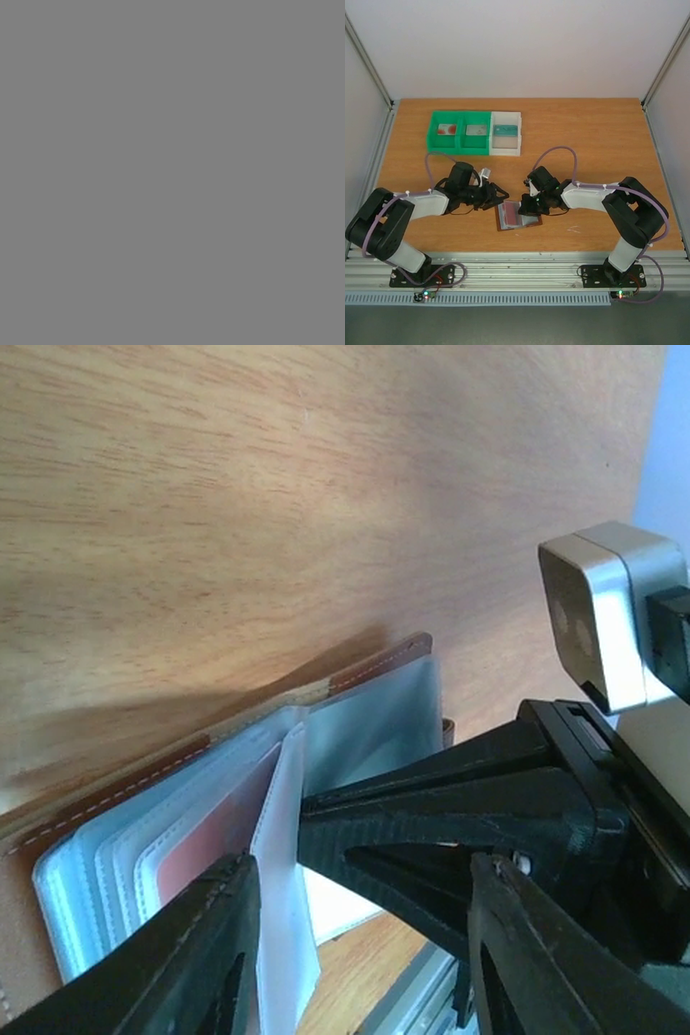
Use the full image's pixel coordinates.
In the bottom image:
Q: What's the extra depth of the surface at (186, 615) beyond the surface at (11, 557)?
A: The surface at (186, 615) is farther by 32mm.
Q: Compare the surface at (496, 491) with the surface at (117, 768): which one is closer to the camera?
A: The surface at (117, 768).
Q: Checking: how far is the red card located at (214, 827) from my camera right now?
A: Roughly 123mm from the viewpoint.
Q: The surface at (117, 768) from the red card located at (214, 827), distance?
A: Roughly 24mm.
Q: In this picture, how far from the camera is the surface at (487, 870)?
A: Its depth is about 89mm.
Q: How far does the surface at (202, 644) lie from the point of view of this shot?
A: Estimated at 128mm.
